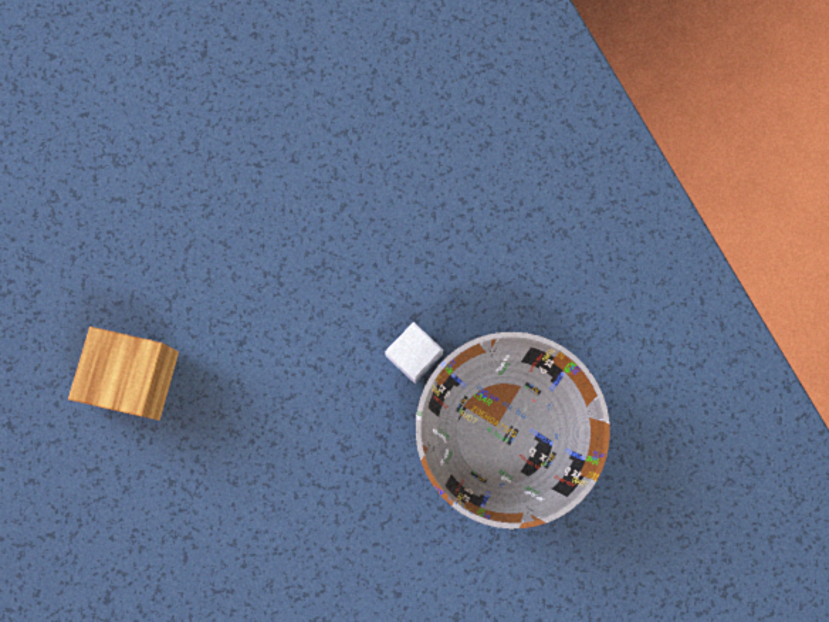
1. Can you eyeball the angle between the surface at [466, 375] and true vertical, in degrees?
29
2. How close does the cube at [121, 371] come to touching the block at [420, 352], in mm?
119
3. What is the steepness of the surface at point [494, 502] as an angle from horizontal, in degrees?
61
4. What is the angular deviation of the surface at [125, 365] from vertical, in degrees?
90
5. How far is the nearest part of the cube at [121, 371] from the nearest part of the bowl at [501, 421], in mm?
142
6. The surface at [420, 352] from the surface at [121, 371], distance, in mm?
161
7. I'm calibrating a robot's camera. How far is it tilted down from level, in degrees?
81
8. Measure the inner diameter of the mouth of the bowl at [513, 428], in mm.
97
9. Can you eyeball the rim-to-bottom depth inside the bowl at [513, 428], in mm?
46
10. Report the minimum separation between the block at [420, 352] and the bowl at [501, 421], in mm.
12
